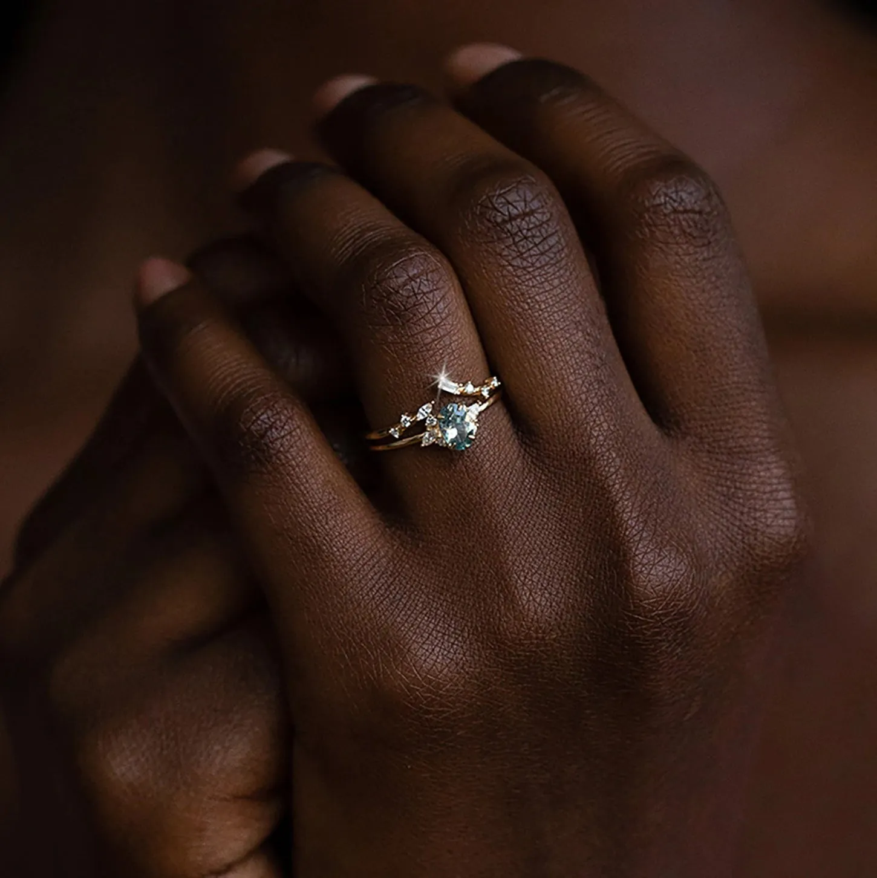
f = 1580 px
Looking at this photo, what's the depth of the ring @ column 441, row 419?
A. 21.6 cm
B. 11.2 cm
A.

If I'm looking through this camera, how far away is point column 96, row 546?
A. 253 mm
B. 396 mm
A.

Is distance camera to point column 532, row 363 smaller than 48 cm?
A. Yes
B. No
A.

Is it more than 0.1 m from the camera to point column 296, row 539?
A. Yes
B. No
A.

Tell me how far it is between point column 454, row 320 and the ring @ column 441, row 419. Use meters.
0.014 m

